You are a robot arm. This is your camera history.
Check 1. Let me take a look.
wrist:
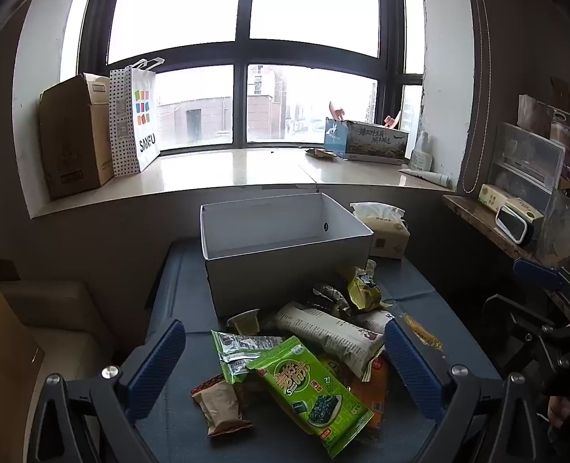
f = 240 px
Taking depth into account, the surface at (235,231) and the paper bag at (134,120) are 22.9 inches apart.
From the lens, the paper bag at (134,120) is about 25.8 inches away.
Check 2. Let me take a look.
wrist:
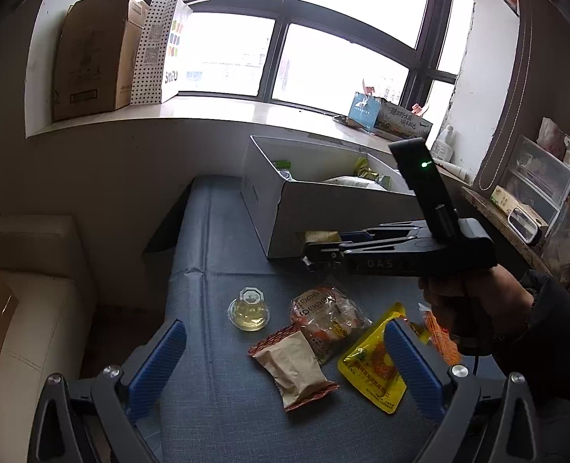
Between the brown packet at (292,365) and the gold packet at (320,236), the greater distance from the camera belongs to the gold packet.
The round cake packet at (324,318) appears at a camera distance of 9.7 inches.
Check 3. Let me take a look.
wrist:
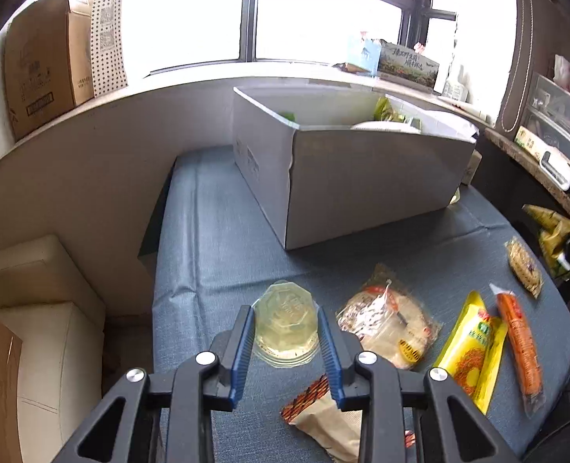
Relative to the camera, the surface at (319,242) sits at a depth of 9.6 inches.
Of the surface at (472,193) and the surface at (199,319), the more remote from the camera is the surface at (472,193).
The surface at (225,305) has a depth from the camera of 7.2 inches.
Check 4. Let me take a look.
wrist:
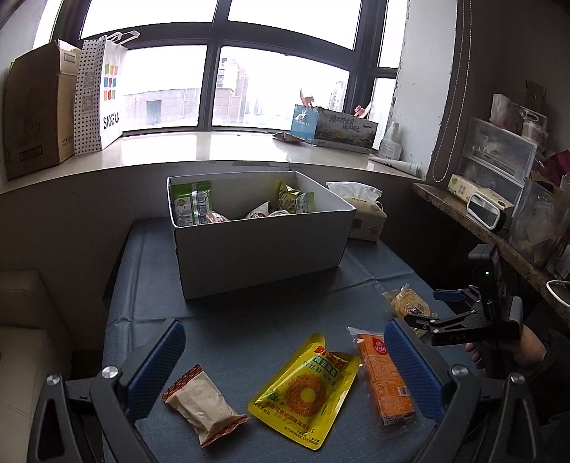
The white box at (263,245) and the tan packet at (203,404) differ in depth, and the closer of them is the tan packet.
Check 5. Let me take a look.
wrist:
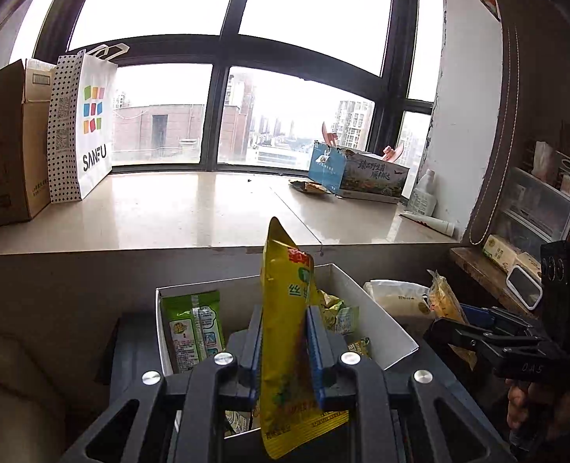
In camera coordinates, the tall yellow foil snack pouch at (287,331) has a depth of 4.0 inches.
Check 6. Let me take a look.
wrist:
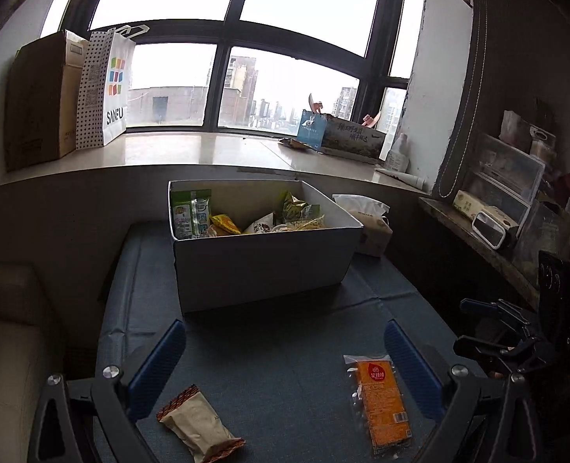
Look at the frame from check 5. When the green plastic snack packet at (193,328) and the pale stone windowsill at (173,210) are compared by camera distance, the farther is the pale stone windowsill.
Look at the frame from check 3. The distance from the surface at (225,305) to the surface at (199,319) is 0.9 inches.
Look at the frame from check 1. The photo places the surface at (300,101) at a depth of 40.3 inches.
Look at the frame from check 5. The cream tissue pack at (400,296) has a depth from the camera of 15.7 inches.
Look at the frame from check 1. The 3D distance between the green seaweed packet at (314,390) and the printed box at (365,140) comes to 35.4 inches.
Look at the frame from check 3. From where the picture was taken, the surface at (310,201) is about 7.9 inches away.
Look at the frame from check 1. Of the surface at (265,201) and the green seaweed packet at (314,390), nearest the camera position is the green seaweed packet at (314,390).
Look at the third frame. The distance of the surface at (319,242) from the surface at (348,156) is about 3.7 inches.
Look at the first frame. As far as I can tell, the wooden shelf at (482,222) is 21.0 inches from the camera.
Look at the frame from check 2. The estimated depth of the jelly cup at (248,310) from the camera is 9.5 inches.
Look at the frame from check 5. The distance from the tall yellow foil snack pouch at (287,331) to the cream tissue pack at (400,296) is 14.7 inches.
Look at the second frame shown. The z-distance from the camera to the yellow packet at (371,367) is 8.4 inches.
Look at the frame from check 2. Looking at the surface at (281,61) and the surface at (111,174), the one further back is the surface at (281,61).
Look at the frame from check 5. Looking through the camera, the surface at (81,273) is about 11.5 inches away.
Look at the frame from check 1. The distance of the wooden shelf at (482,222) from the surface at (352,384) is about 24.1 inches.
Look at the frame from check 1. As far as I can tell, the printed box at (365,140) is 34.6 inches from the camera.
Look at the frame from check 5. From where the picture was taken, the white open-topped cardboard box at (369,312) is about 13.1 inches away.
